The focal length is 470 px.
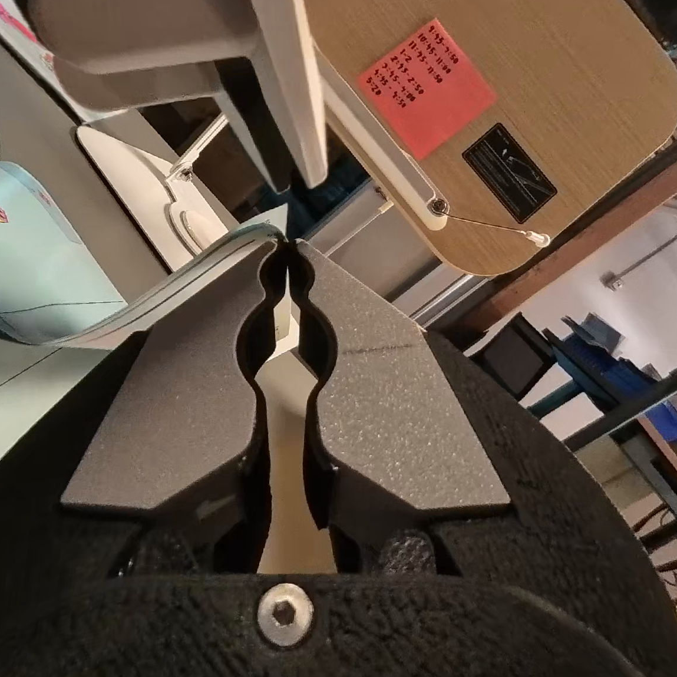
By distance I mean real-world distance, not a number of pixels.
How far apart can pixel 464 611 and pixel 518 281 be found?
9.959 feet

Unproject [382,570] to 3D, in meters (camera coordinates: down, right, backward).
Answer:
(0.027, 0.004, -0.062)

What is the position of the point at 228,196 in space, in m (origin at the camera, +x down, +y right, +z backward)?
(-0.870, -0.678, -2.707)

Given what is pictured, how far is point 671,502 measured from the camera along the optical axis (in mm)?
2209

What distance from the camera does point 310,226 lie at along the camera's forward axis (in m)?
4.17

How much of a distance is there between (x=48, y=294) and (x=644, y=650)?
0.22 meters

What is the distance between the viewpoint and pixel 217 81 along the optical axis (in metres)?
0.14

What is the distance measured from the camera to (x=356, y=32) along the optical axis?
332 mm

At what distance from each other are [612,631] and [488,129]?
36.3cm

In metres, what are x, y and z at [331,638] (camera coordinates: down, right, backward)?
(0.030, -0.001, -0.052)

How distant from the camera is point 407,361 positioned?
92mm

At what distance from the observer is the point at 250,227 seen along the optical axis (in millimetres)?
137

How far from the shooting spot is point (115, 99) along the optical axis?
0.13m

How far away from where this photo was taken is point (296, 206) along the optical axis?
4.12 m

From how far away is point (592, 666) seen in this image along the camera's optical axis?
0.176 ft
